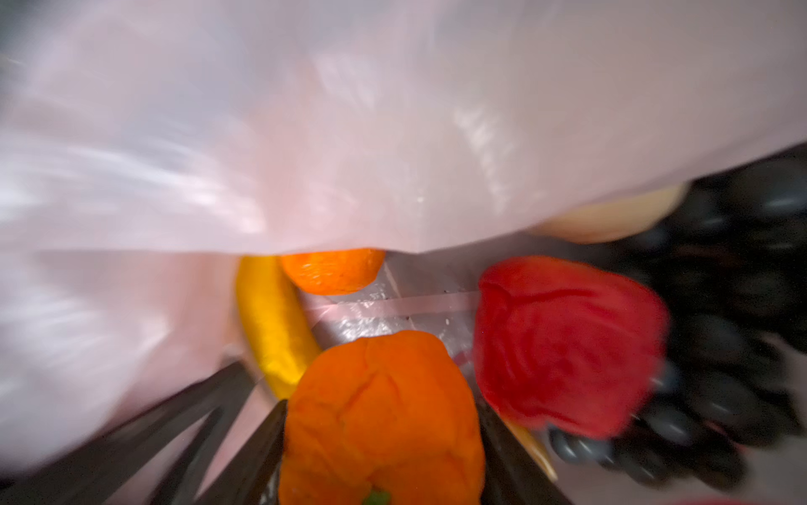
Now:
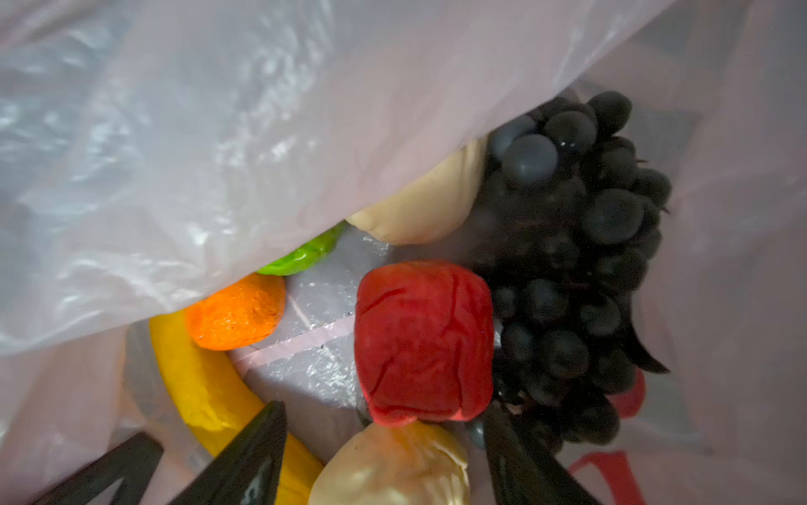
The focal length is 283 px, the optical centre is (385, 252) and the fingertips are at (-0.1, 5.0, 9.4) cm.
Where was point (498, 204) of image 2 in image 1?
[685, 227]
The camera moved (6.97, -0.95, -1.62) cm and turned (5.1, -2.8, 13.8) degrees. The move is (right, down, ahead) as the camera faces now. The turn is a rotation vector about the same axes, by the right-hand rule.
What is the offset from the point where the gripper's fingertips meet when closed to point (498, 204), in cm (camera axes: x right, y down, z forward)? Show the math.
Match in image 1: (685, 227)
Lens distortion: small
Corrected for the turn = (685, 227) rotated by (-5.1, 2.8, -13.8) degrees = (698, 176)
Disparity in x = 698 - 498 = 200 px
Pixels from centre = 698 - 385 = 313 px
Depth = (focal length × move right - pixels from centre × move ahead) / disparity = (283 × 6.97 - 313 × (-1.62)) / 200 = (1972.51 - (-507.06)) / 200 = 2479.57 / 200 = 12.4 cm
Right of the camera = (x - centre x) × depth / focal length = (498 - 385) × 12.4 / 283 = 5.0 cm
Down from the camera = (y - centre y) × depth / focal length = (204 - 252) × 12.4 / 283 = -2.1 cm
Offset = (right, down, depth) - fingertips = (5.0, -2.1, 12.4) - (-0.1, 5.0, 9.4) = (5.1, -7.1, 3.0) cm
Between the fingers? no
